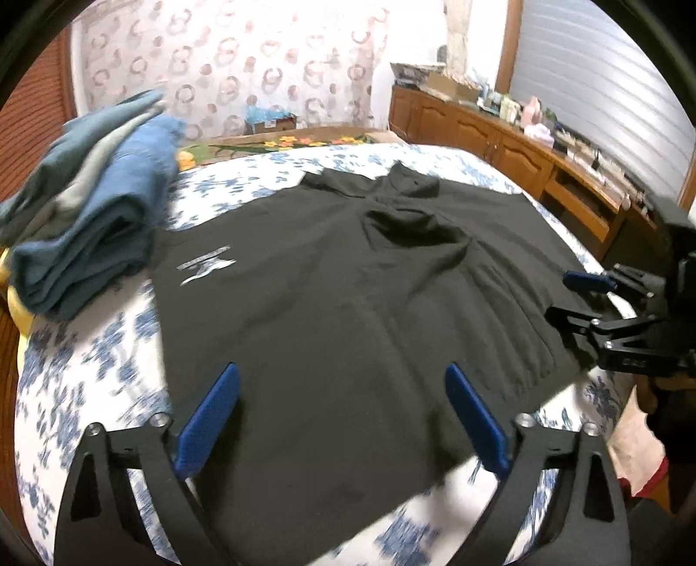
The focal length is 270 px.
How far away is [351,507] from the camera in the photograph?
9.4 centimetres

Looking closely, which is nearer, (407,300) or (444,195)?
(407,300)

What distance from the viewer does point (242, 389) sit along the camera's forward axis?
128 mm

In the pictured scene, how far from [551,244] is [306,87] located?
1.953 meters

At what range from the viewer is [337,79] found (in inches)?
59.32

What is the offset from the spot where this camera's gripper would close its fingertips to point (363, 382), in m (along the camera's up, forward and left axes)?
(-0.012, 0.005, -0.011)

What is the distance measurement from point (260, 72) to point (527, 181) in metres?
1.773

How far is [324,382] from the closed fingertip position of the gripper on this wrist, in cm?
1.5

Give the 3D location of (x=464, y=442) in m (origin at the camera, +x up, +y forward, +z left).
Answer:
(-0.078, 0.116, -0.064)

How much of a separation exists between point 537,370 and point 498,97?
1986 millimetres

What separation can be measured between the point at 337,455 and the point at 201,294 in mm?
132

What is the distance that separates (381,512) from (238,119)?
206.8 centimetres

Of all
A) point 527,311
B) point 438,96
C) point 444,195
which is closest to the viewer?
point 527,311

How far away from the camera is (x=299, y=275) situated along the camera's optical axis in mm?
180

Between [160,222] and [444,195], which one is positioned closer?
[160,222]

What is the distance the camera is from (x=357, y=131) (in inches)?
50.19

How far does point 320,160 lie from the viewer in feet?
1.046

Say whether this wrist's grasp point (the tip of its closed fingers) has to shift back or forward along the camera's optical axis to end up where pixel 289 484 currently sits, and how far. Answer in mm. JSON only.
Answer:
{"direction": "back", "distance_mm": 32}

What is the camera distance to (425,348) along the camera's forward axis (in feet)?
0.495

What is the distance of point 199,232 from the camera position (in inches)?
8.24

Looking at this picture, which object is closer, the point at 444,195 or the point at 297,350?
the point at 297,350

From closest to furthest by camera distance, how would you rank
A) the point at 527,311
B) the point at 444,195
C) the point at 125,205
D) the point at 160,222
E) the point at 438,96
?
the point at 125,205 < the point at 527,311 < the point at 160,222 < the point at 444,195 < the point at 438,96

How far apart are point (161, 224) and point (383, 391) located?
9.96 inches

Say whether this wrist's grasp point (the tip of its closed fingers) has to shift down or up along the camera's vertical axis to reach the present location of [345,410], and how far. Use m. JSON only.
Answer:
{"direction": "down", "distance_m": 0.023}

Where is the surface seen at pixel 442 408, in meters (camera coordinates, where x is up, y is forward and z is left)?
(-0.061, 0.128, -0.054)

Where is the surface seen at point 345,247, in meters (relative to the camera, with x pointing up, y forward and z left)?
(0.035, 0.200, -0.003)

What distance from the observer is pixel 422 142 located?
166.5 centimetres
